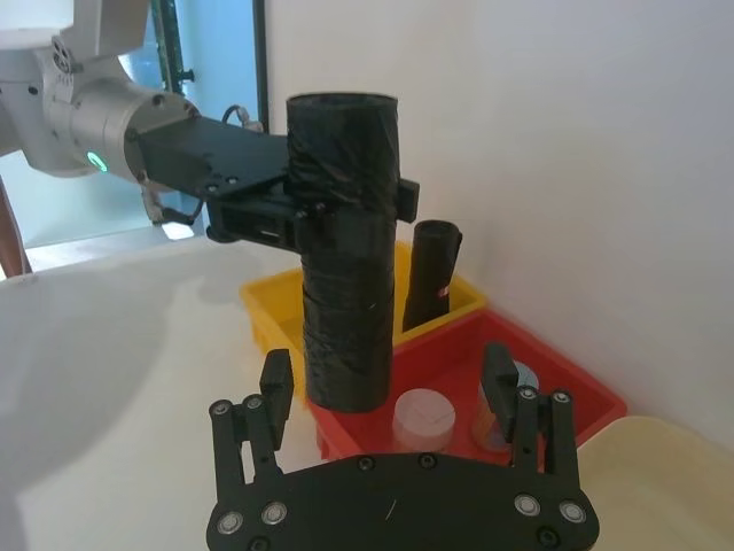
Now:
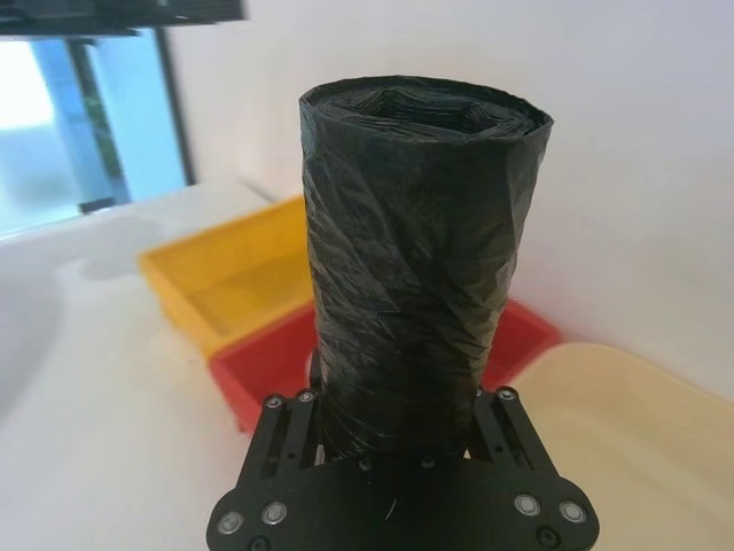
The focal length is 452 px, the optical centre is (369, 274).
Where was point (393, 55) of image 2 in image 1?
[490, 132]
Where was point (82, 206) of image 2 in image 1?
[158, 216]
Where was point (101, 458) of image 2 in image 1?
[200, 464]
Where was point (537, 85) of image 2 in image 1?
[627, 178]
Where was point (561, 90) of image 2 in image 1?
[651, 186]
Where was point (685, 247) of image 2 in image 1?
out of view
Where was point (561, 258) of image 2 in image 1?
[635, 336]
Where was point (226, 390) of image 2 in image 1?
[321, 421]
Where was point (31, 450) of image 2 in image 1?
[142, 448]
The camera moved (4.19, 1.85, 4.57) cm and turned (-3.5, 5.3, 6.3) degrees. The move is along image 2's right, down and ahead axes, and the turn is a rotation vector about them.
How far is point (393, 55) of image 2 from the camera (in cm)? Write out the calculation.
In image 1: (490, 132)
Lens distortion: small
Corrected for the turn = (490, 132) rotated by (3.5, -5.3, -6.3) degrees = (431, 94)
Disparity in y = 94 - 55 = 39 px
Pixels from centre = 94 - 274 = -180 px
Depth = (focal length * move down - pixels from centre * move ahead) / disparity = (452 * 1.85 - (-180) * 4.57) / 39 = (836.2 - (-822.6)) / 39 = 1658.8 / 39 = 42.5 cm
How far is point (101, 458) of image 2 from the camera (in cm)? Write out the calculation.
In image 1: (200, 464)
Lens distortion: small
Corrected for the turn = (200, 464) rotated by (3.5, -5.3, -6.3) degrees = (177, 458)
Disparity in x = 177 - 101 = 76 px
Pixels from centre = 177 - 369 = -192 px
Depth = (focal length * move right - pixels from centre * move ahead) / disparity = (452 * 4.19 - (-192) * 4.57) / 76 = (1893.88 - (-877.44)) / 76 = 2771.32 / 76 = 36.5 cm
